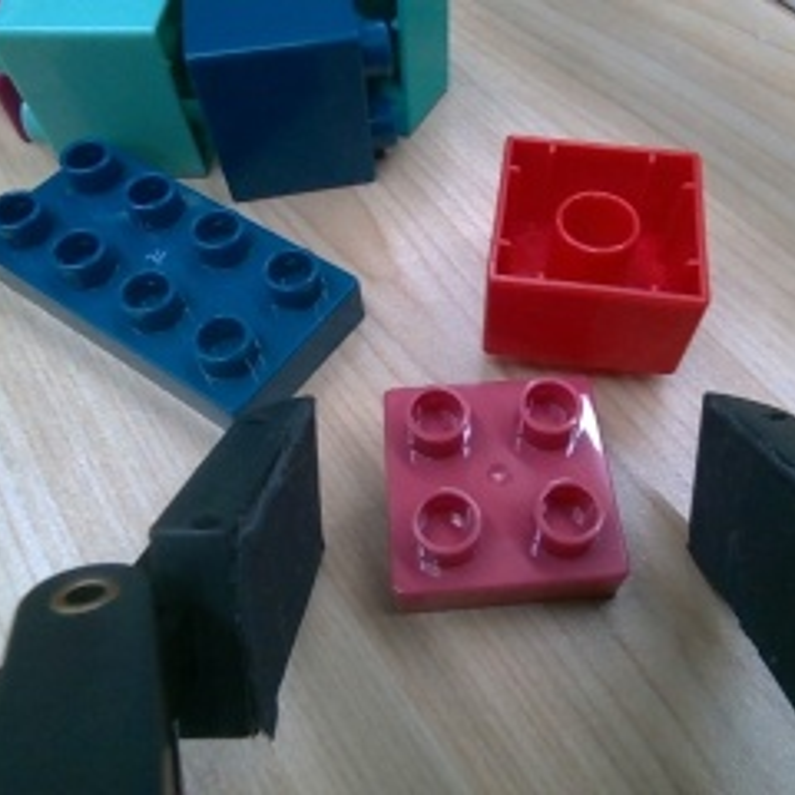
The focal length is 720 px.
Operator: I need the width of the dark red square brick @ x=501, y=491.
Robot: Approx. 3.1 centimeters
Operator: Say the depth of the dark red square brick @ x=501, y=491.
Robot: Approx. 10.1 centimeters
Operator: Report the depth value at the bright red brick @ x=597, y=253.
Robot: Approx. 10.7 centimeters
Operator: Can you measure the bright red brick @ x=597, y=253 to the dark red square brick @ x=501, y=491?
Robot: Approx. 3.8 centimeters
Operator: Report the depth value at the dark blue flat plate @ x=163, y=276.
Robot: Approx. 11.6 centimeters
